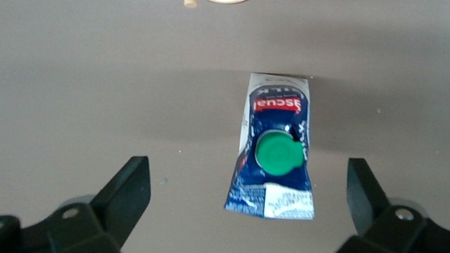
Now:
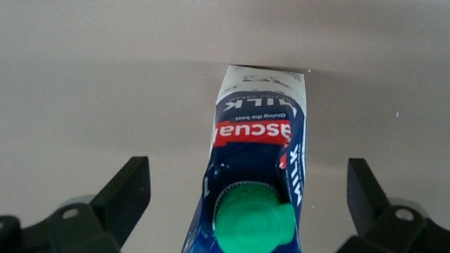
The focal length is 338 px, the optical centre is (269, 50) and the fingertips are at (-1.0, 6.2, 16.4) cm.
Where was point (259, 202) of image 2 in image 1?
[282, 140]
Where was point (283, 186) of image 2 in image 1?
[296, 134]
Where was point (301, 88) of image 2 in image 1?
[306, 88]
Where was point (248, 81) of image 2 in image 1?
[269, 80]
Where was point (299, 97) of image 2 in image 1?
[304, 94]
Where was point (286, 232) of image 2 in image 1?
[298, 159]
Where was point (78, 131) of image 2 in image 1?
[134, 124]
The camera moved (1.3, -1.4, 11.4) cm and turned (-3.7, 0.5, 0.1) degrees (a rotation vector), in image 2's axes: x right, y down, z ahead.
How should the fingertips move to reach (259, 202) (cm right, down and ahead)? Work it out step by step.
Match in image 1: (282, 140)
Lens distortion: small
Without the rotation = (282, 140) rotated by (3.7, -0.5, -0.1) degrees = (279, 117)
Disparity in y = 117 - 202 = -85 px
Pixels from centre = 117 - 50 = 67 px
Depth = (focal length * move down - pixels from centre * move ahead) / disparity = (338 * (-1.4) - 67 * 11.4) / (-85) = (-473.2 - 763.8) / (-85) = -1237 / (-85) = 14.6 cm
Right of the camera = (x - centre x) * depth / focal length = (259 - 269) * 14.6 / 338 = -0.4 cm
Down from the camera = (y - centre y) * depth / focal length = (202 - 50) * 14.6 / 338 = 6.6 cm
Offset = (right, down, depth) - fingertips = (-0.4, 6.6, 14.6) - (-1.0, 6.2, 16.4) = (0.6, 0.4, -1.8) cm
Is that point where the fingertips would close? yes
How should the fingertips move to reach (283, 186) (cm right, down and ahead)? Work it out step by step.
Match in image 1: (296, 134)
Lens distortion: small
Without the rotation = (296, 134) rotated by (3.7, -0.5, -0.1) degrees = (293, 111)
Disparity in y = 111 - 186 = -75 px
Pixels from centre = 111 - 50 = 61 px
Depth = (focal length * move down - pixels from centre * move ahead) / disparity = (338 * (-1.4) - 61 * 11.4) / (-75) = (-473.2 - 695.4) / (-75) = -1168.6 / (-75) = 15.6 cm
Right of the camera = (x - centre x) * depth / focal length = (283 - 269) * 15.6 / 338 = 0.6 cm
Down from the camera = (y - centre y) * depth / focal length = (186 - 50) * 15.6 / 338 = 6.3 cm
Offset = (right, down, depth) - fingertips = (0.6, 6.3, 15.6) - (-1.0, 6.2, 16.4) = (1.6, 0.1, -0.8) cm
Is that point where the fingertips would close? yes
